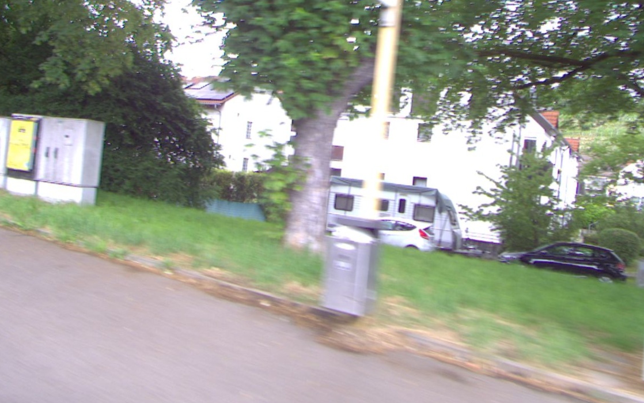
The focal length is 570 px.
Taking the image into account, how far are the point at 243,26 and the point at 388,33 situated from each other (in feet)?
9.87

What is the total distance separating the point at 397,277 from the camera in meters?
7.31

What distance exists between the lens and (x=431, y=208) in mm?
22475

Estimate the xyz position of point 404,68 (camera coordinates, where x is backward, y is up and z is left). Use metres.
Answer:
(-6.98, 1.58, -1.02)

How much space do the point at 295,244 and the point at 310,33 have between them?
266 cm

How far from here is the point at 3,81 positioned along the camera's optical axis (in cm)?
1834

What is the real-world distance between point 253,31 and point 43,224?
146 inches

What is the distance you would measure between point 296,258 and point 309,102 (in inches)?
71.2

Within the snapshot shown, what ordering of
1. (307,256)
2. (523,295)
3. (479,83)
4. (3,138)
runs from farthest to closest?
(479,83) > (3,138) > (307,256) > (523,295)

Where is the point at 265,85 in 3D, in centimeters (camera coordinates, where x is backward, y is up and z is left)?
(-694, 138, 70)

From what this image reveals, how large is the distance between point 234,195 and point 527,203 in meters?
12.6

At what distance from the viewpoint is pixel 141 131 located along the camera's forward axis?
55.4ft

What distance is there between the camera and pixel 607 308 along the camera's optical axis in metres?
7.09

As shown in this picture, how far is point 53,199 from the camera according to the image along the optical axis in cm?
989

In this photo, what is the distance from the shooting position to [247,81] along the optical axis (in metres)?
7.14

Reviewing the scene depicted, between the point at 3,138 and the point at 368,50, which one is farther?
the point at 3,138

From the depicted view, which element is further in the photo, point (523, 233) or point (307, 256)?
point (523, 233)

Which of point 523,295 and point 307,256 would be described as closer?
point 523,295

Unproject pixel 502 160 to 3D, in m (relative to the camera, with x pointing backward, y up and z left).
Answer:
(-27.76, 1.94, -8.81)

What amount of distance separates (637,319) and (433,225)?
15637mm

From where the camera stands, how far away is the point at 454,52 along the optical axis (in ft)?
23.8

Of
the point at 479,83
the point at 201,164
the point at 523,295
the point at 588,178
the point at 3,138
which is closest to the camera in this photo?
the point at 523,295

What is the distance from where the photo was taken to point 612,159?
2295 cm
